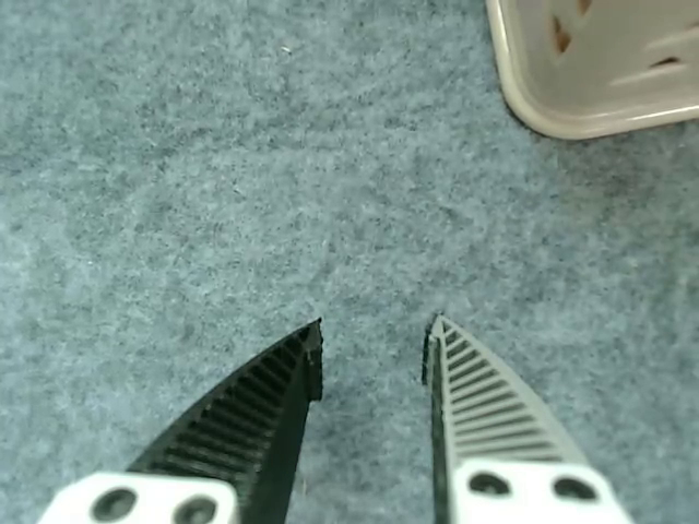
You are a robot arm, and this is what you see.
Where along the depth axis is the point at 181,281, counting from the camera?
~13.4cm
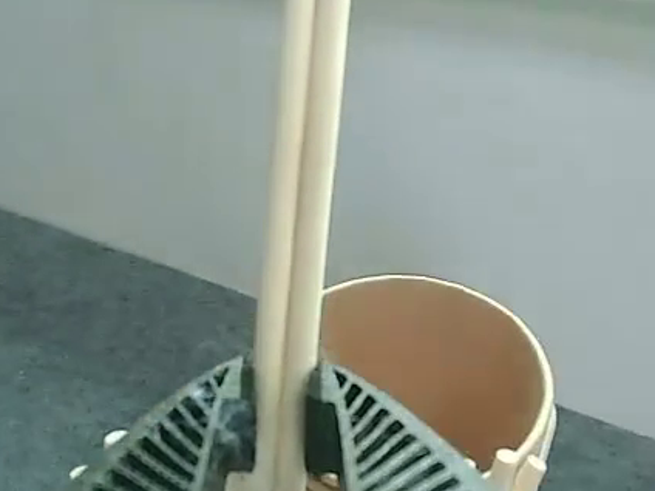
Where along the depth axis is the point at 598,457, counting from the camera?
~39.7cm
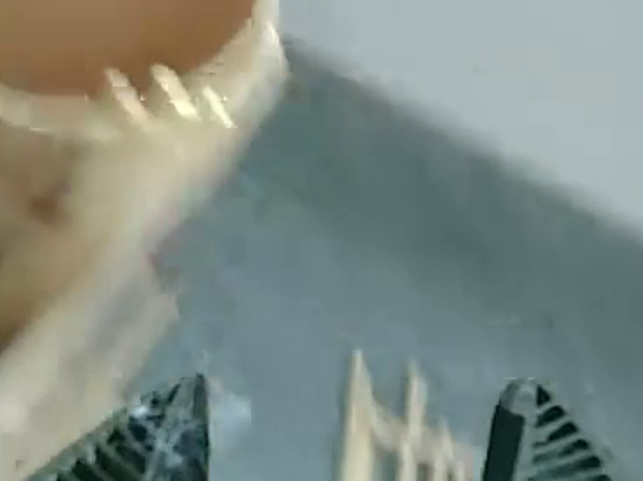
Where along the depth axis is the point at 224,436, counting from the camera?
~31.6cm
